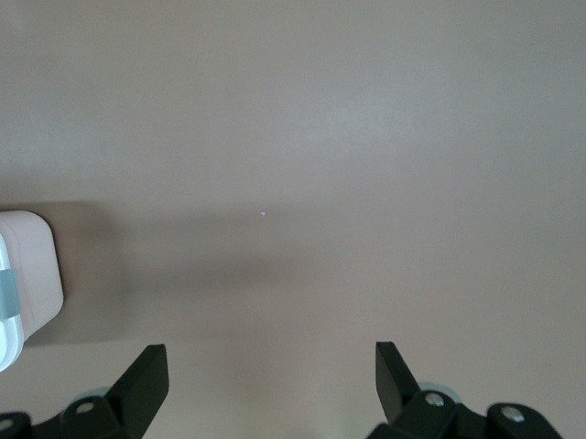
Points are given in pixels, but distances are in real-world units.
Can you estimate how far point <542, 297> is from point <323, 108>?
Approx. 493 mm
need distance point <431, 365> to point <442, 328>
Approx. 72 mm
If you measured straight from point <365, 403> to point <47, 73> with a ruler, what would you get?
Approx. 780 mm
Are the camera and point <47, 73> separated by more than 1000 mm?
No
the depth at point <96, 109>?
Approx. 565 mm
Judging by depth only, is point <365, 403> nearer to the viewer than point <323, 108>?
No
